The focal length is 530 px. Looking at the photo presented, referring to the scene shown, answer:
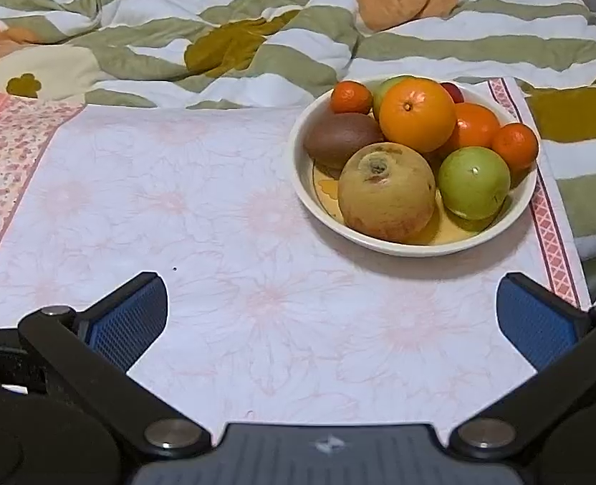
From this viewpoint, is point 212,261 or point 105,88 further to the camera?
point 105,88

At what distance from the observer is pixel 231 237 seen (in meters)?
0.416

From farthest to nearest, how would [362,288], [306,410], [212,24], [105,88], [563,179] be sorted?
[212,24] → [105,88] → [563,179] → [362,288] → [306,410]

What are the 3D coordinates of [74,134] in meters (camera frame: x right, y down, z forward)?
(-0.229, -0.102, 0.502)

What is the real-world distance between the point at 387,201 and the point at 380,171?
0.024 metres

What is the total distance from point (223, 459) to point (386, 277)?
0.335 meters

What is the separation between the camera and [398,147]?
14.57 inches

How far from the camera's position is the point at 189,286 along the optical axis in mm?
391

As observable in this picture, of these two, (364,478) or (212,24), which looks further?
(212,24)

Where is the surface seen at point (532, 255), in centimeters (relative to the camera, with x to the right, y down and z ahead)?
(17.8, 1.5, 38.3)

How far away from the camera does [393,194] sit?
35.4 centimetres

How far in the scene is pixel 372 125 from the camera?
42.0 centimetres

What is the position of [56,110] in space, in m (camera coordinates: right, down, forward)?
(-0.280, -0.141, 0.559)

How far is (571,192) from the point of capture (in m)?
0.569

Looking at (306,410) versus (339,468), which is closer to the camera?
(339,468)

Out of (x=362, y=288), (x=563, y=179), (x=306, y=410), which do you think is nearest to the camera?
(x=306, y=410)

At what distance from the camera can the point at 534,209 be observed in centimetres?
40.5

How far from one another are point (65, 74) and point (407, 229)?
73.3cm

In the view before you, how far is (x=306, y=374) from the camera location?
34.6 centimetres

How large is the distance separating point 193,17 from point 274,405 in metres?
0.820

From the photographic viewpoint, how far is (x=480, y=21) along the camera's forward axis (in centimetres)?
88.5

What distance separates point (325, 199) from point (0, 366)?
1.154 ft

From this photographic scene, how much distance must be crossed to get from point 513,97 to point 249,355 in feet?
1.173
